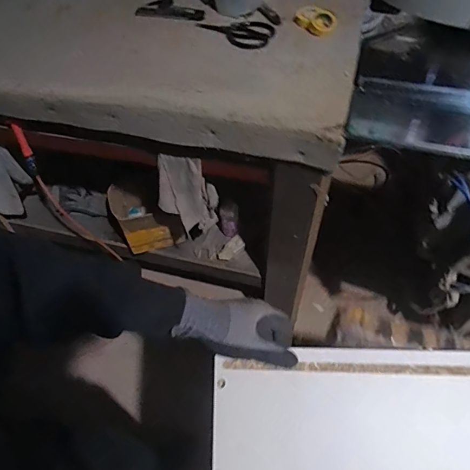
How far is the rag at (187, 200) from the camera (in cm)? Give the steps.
Edges: (187, 157), (188, 235)
True span ≈ 20.6 cm
Apparent span = √((188 − 187)² + (235 − 157)²) = 78 px
Focal length ≈ 410 px
Distance from the camera = focal length × true span ÷ apparent span = 410 × 20.6 ÷ 78 = 108.3 cm
